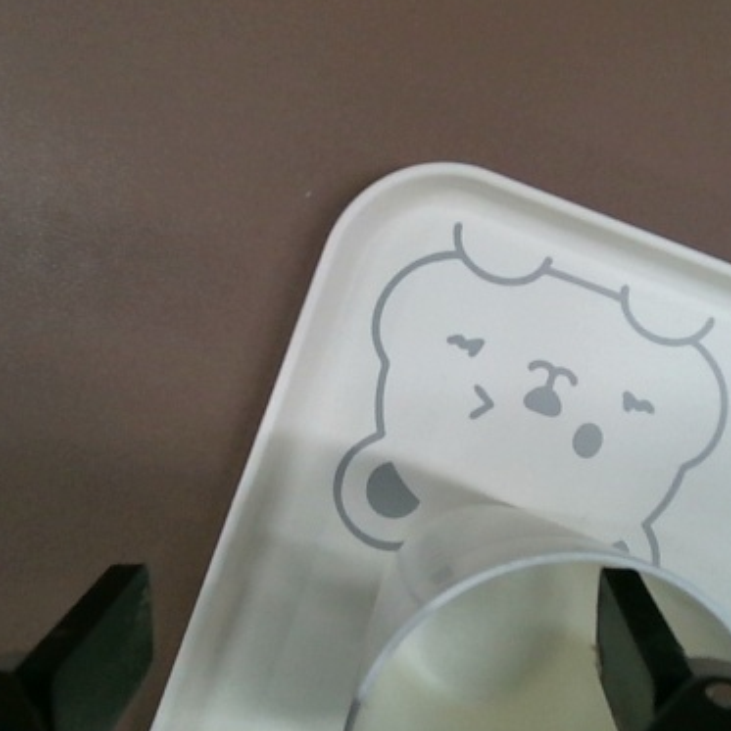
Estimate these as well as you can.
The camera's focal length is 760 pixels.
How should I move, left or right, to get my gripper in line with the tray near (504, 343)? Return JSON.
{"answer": "right"}
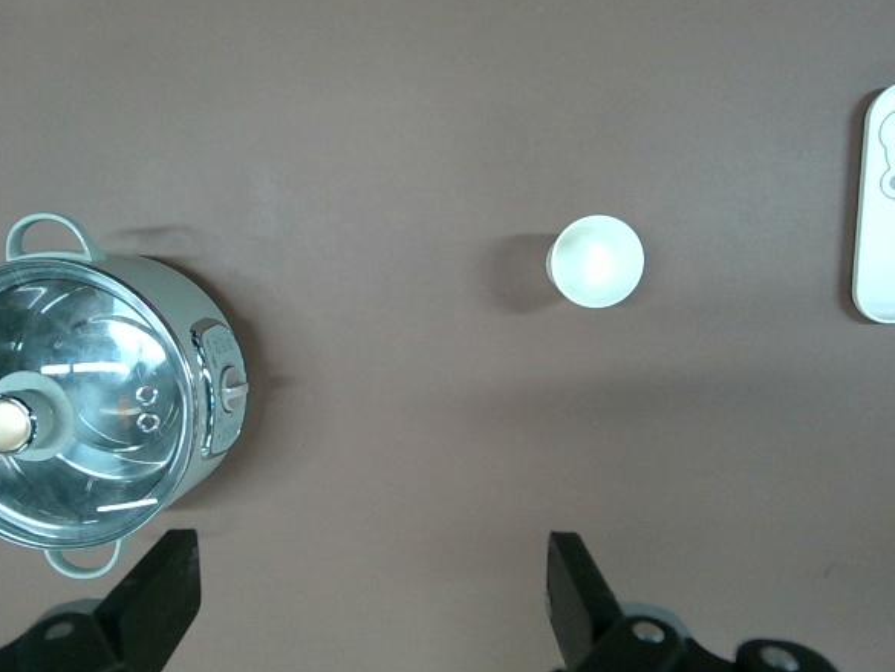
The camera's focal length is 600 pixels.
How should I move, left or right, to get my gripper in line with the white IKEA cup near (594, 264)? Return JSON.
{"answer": "right"}
